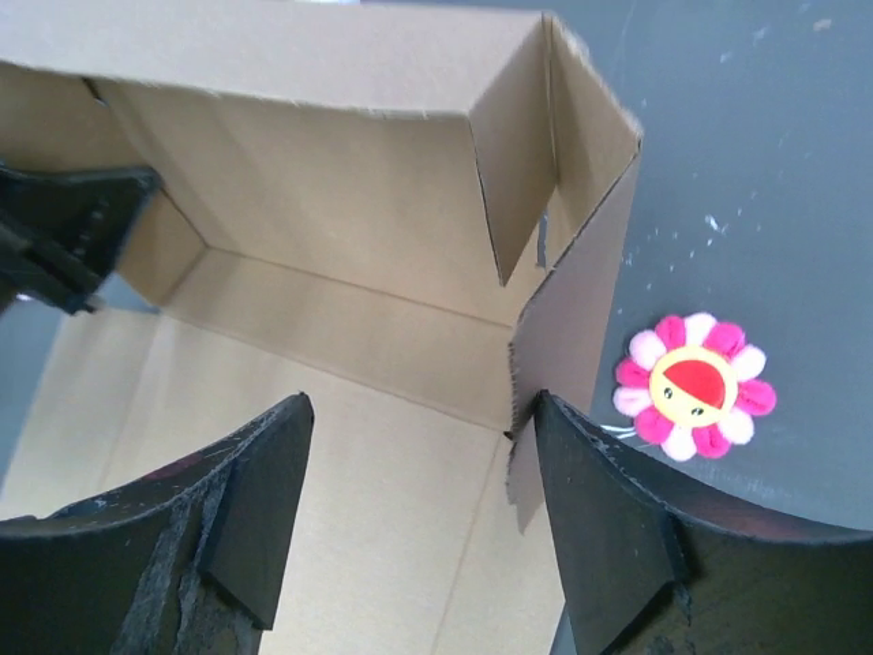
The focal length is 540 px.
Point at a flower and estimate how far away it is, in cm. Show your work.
Location: (692, 392)
Edges: (643, 332), (747, 442)
Span in the image = sqrt((747 - 643)**2 + (442 - 332)**2) = 151 px
True span ~ 7.1 cm
Depth = focal length * true span / span in the image = 540 * 7.1 / 151 = 25.4 cm
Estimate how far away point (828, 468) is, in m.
0.251
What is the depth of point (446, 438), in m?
0.306
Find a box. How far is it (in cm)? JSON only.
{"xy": [362, 163], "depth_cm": 24.1}
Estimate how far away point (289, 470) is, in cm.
12.5
